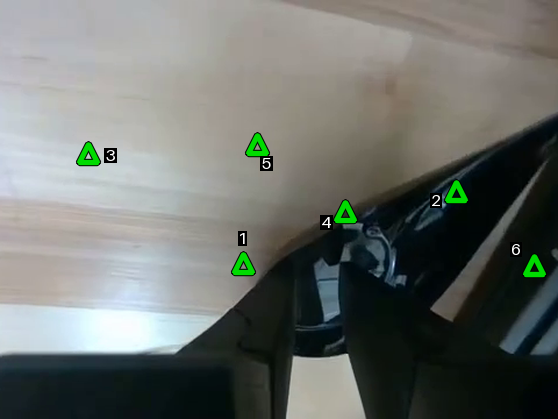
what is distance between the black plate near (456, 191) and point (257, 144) distance from the black plate near (456, 191) to point (257, 144) is roughly 55 millimeters
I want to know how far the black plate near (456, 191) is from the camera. In camera coordinates, the black plate near (456, 191) has a depth of 102 millimeters.
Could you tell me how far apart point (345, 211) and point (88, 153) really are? The straight-line distance between point (345, 211) and point (88, 153) is 69 millimeters.
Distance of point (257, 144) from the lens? From where the picture was taken, point (257, 144) is about 95 millimeters away.
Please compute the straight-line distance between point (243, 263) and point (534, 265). Point (243, 263) and point (534, 265) sit about 82 millimeters from each other.
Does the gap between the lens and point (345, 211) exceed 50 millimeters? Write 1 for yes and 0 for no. 1
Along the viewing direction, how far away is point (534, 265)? The distance between the lens and point (534, 265) is 103 millimeters.
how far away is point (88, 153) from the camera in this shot The distance between the lens and point (88, 153) is 91 millimeters.
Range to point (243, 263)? Along the camera's viewing axis, point (243, 263) is 114 millimeters out.
